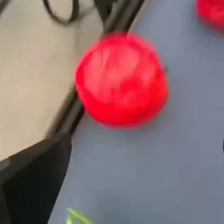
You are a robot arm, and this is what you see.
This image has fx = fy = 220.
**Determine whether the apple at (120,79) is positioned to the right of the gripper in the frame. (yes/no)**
No.

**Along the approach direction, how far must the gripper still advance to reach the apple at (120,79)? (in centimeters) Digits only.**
6

